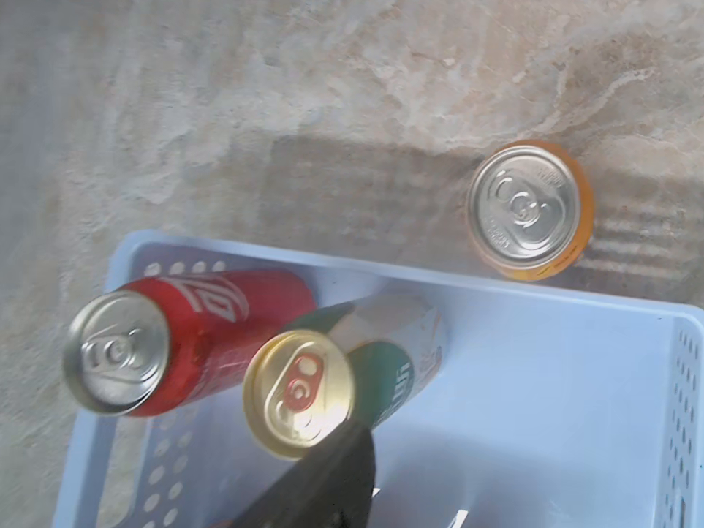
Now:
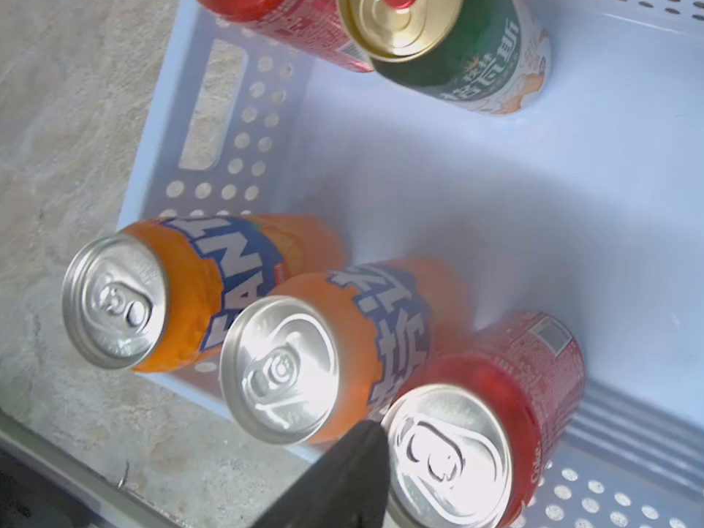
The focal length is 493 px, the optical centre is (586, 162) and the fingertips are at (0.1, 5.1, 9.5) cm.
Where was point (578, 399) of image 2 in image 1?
out of view
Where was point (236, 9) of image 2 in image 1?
[148, 410]
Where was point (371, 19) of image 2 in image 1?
[276, 420]
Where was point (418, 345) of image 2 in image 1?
out of view
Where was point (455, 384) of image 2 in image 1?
out of view
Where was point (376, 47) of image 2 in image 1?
[284, 443]
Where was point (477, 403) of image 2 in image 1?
out of view
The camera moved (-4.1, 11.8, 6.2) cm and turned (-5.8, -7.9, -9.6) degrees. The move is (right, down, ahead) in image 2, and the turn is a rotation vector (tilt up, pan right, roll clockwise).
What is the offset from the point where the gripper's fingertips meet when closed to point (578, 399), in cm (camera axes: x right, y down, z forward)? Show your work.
Match in image 1: out of view, so can't triangulate
Depth by eye ~ 26.4 cm
Right of the camera ~ -0.4 cm
Down from the camera ~ 11.8 cm
From the fingertips = (right, down, depth) - fingertips = (-0.4, 11.8, 26.4) - (0.1, 5.1, 9.5) = (-0.5, 6.7, 16.9) cm
Between the fingers? no
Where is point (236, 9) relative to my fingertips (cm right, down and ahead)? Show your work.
Match in image 1: (148, 410)
Lens distortion: small, but non-square pixels can throw off triangulation
Depth by eye ~ 22.0 cm
Right of the camera ~ -15.6 cm
Down from the camera ~ -6.4 cm
From the fingertips = (right, down, depth) - fingertips = (-15.6, -6.4, 22.0) - (0.1, 5.1, 9.5) = (-15.7, -11.5, 12.5) cm
Between the fingers? no
